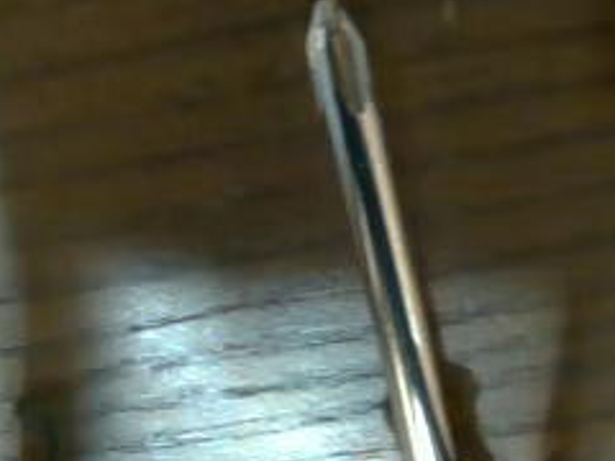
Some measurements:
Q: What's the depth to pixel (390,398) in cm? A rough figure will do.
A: roughly 9 cm
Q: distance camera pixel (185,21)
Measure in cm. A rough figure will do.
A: roughly 7 cm
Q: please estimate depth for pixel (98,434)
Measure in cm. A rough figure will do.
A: roughly 9 cm
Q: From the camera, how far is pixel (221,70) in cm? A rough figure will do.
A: roughly 7 cm
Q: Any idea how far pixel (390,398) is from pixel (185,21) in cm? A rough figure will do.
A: roughly 4 cm
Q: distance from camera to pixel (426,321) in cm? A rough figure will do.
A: roughly 9 cm
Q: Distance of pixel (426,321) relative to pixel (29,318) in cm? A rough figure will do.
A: roughly 4 cm
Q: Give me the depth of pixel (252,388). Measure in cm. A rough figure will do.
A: roughly 9 cm
